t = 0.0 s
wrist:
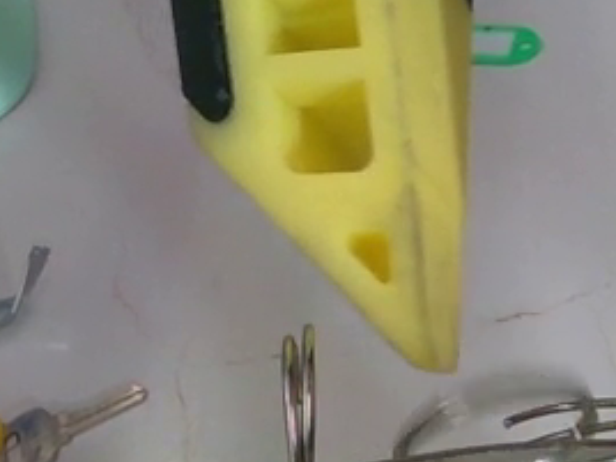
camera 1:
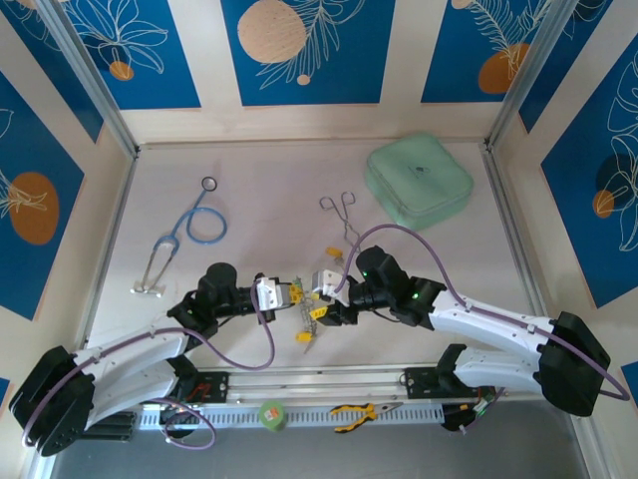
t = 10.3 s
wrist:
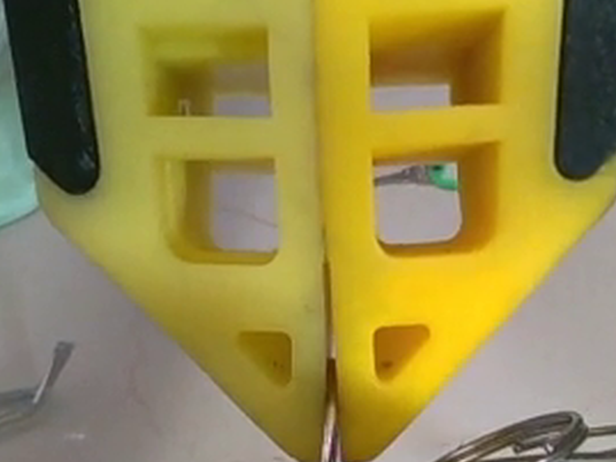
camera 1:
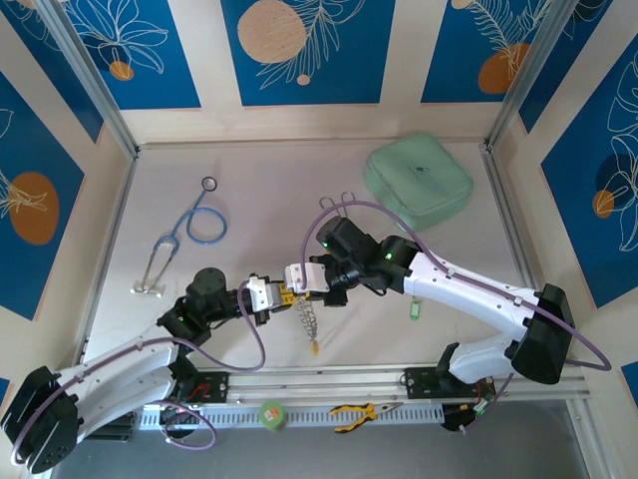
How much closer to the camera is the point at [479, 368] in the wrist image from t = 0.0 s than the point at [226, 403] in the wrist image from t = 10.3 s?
7.6 cm
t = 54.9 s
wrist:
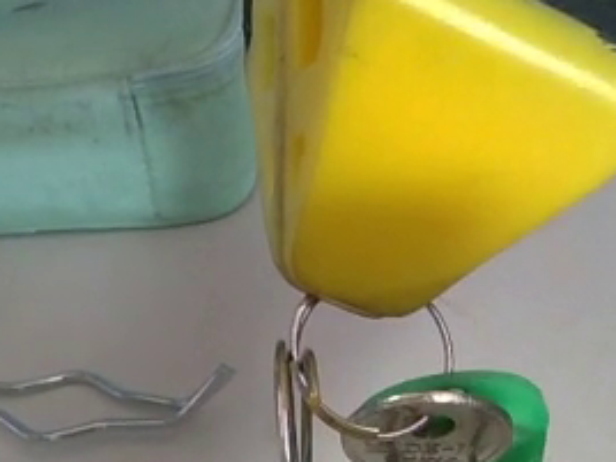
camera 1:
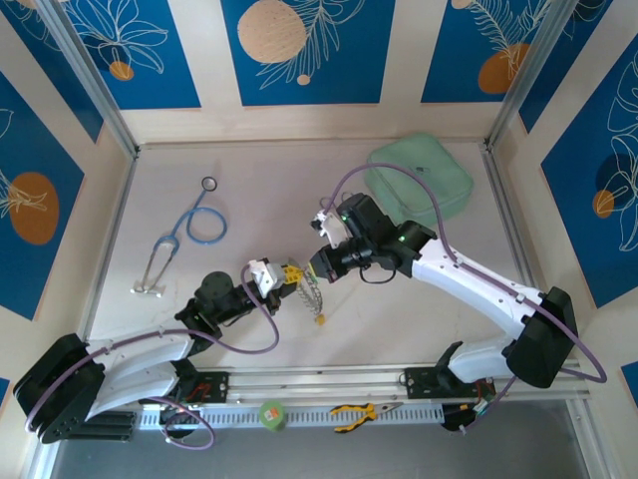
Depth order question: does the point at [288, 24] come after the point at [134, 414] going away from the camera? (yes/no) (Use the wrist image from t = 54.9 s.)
No
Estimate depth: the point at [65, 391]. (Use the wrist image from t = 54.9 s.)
Around 37.8 cm
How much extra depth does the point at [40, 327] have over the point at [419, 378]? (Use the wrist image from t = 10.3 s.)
Around 32.7 cm
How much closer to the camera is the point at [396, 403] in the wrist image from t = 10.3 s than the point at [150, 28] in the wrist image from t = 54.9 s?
38.9 cm
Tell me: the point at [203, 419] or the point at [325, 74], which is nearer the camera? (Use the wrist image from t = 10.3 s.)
The point at [325, 74]
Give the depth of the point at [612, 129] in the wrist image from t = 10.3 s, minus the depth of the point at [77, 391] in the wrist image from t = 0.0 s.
-23.8 cm
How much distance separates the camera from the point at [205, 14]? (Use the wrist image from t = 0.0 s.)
Around 9.8 cm
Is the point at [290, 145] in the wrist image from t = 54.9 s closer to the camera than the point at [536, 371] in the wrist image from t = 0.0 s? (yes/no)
Yes
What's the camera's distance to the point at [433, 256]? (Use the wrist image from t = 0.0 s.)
Around 9.8 cm
